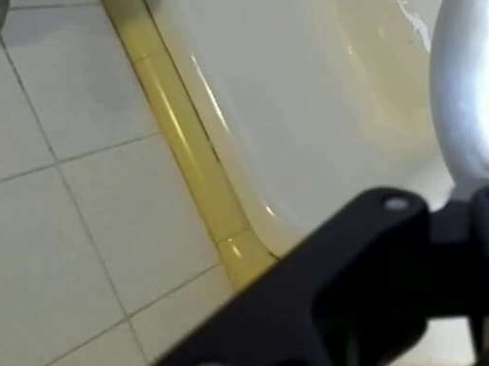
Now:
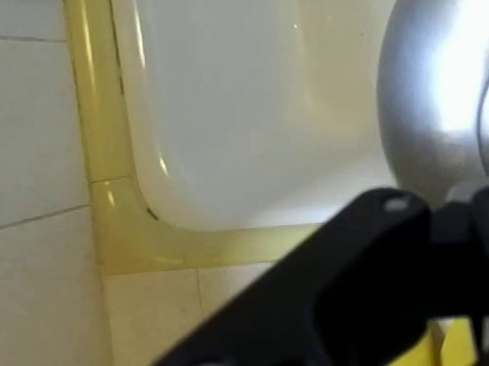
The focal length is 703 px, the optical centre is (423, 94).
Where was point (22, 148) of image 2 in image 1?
[151, 233]
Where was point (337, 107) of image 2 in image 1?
[408, 114]
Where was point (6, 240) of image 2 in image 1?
[161, 311]
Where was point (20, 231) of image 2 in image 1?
[170, 300]
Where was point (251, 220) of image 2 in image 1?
hidden
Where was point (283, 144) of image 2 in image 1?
[370, 161]
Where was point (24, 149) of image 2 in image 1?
[153, 233]
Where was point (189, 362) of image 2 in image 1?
on the gripper
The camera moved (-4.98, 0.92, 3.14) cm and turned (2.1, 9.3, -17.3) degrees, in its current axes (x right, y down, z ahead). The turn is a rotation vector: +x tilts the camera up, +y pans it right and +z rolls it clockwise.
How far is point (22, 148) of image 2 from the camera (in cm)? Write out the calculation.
Same point in image 1: (151, 233)
Lens distortion: small
Corrected for the turn = (151, 233) rotated by (-2.1, -9.3, 17.3) degrees = (-28, 159)
Disparity in x = -28 − 22 = -50 px
Pixels from centre = -28 − 423 = -451 px
Depth = (focal length × move right − pixels from centre × move ahead) ÷ disparity = (703 × (-4.98) − (-451) × 3.14) ÷ (-50) = (-3500.94 − (-1416.14)) ÷ (-50) = -2084.8 ÷ (-50) = 41.7 cm
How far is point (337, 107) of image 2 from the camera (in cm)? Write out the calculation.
Same point in image 1: (408, 114)
Lens distortion: small
Corrected for the turn = (408, 114) rotated by (-2.1, -9.3, 17.3) degrees = (285, 117)
Disparity in x = 285 − 337 = -52 px
Pixels from centre = 285 − 423 = -138 px
Depth = (focal length × move right − pixels from centre × move ahead) ÷ disparity = (703 × (-4.98) − (-138) × 3.14) ÷ (-52) = (-3500.94 − (-433.32)) ÷ (-52) = -3067.62 ÷ (-52) = 59.0 cm
